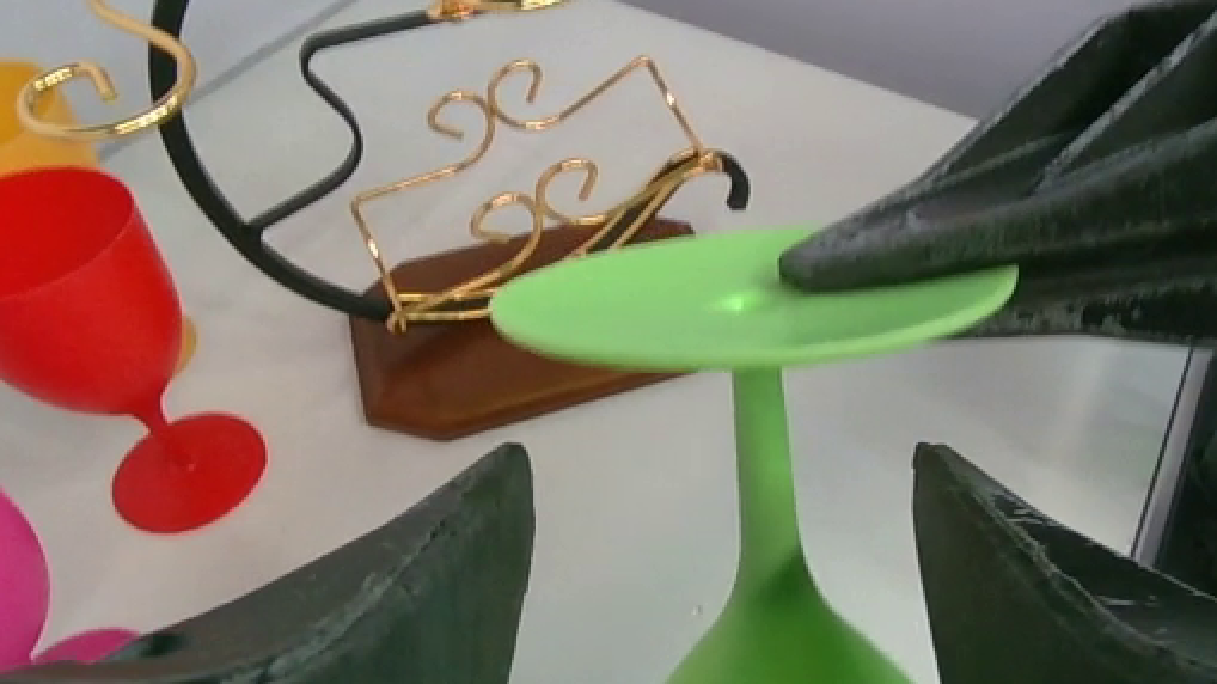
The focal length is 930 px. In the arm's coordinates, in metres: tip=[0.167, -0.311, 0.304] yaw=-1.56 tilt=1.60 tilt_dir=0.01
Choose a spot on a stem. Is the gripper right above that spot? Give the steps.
Stem: at (771, 556)
Where the gripper would land: (720, 471)
Error right in the picture ≈ 0.009 m
Error up in the picture ≈ -0.011 m
Picture right, in the arm's axes = (cos(yaw), sin(yaw)) = (cos(-1.56), sin(-1.56)) = (0.011, -1.000)
Picture up, in the arm's axes = (-sin(yaw), cos(yaw)) = (1.000, 0.011)
Move = error right × picture right + error up × picture up = 0.009 × (0.011, -1.000) + (-0.011) × (1.000, 0.011) = (-0.011, -0.009) m
Target = tip + move = (0.167, -0.311) + (-0.011, -0.009) = (0.156, -0.320) m
Length of the move = √((-0.011)² + (-0.009)²) = 0.014 m
Lined up (within 0.02 m)? 0.014 < 0.02, so yes
